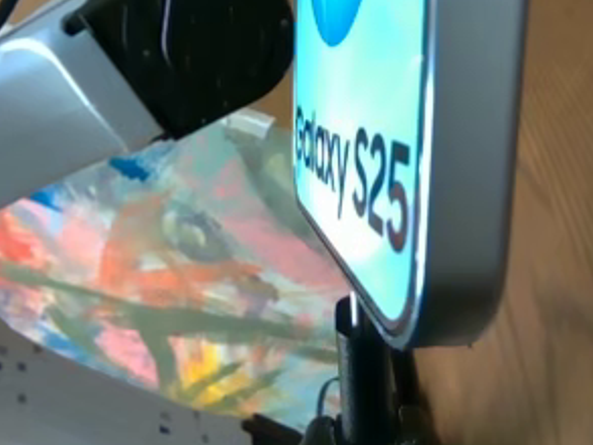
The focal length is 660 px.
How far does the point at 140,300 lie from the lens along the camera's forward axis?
117.0 cm

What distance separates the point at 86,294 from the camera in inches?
45.62

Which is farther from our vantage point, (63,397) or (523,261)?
(523,261)

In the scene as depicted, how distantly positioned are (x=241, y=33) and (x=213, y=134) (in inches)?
29.21

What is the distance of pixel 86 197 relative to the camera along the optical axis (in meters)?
1.03

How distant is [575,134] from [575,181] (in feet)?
0.12

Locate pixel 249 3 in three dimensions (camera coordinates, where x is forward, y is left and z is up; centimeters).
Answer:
(22.9, 1.6, 7.6)

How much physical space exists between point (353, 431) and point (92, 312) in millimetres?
1163

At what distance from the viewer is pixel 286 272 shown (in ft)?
3.73

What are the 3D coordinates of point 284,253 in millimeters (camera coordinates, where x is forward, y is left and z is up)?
(1109, 17, -53)

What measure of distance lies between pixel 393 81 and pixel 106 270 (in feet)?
3.68

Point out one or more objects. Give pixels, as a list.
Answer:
- charger (365, 391)

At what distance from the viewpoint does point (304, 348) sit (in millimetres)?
1260

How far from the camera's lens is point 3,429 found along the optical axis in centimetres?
36.1

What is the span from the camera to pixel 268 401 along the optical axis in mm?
1354

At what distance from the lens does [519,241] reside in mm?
475

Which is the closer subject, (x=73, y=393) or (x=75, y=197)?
(x=73, y=393)

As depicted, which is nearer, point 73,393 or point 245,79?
point 245,79
